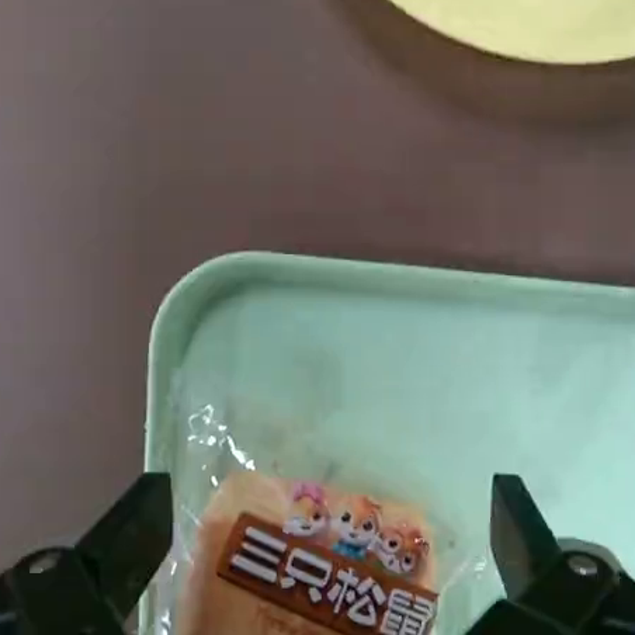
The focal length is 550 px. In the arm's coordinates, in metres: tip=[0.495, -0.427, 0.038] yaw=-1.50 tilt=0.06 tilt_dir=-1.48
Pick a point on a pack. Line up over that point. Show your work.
Pack: pixel (326, 564)
Where the gripper would land: (334, 482)
Gap right in the image ≈ -0.002 m
Gap up in the image ≈ -0.017 m
Image right, in the arm's axes = (cos(yaw), sin(yaw)) = (cos(-1.50), sin(-1.50)) = (0.071, -0.997)
Image up, in the arm's axes = (-sin(yaw), cos(yaw)) = (0.997, 0.071)
Move = gap right × image right + gap up × image up = -0.002 × (0.071, -0.997) + (-0.017) × (0.997, 0.071) = (-0.017, 0.001) m
Target = tip + move = (0.495, -0.427) + (-0.017, 0.001) = (0.478, -0.426) m
Length of the move = √((-0.017)² + 0.001²) = 0.017 m
Lined up already (within 0.02 m)? 0.017 < 0.02, so yes
